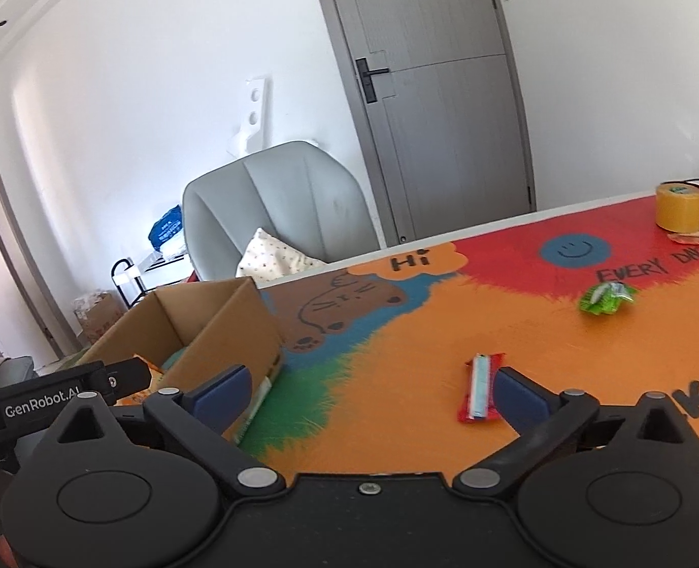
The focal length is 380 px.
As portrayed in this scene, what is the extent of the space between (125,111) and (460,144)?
1832 millimetres

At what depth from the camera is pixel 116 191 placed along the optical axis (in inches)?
75.19

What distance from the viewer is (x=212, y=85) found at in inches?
64.18

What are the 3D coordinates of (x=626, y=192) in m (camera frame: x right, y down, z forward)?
(0.893, -0.295, 0.964)

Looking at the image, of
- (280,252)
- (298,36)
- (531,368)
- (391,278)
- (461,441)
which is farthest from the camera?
(298,36)

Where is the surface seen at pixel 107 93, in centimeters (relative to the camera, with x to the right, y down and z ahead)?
(-138.7, -106.2, 162.2)

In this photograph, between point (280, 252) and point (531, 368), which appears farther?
point (280, 252)

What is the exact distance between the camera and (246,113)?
66.91 inches

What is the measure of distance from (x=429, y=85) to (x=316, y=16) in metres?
0.64

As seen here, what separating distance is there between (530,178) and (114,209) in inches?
94.66

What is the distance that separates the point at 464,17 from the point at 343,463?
6.291ft

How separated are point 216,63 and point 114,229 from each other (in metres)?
1.19

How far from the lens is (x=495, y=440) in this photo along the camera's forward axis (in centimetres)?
23.1

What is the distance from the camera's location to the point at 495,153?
5.761 ft

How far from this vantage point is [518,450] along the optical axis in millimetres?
63

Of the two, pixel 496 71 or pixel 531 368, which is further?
pixel 496 71

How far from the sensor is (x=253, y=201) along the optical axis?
918 mm

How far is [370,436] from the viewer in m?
0.27

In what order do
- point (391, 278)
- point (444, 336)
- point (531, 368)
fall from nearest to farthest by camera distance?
point (531, 368) → point (444, 336) → point (391, 278)

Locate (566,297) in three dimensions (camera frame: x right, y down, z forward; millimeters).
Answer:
(216, 15, 335)

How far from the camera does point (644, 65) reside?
649mm

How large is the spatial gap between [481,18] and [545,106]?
0.56m

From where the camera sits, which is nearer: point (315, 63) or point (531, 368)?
point (531, 368)
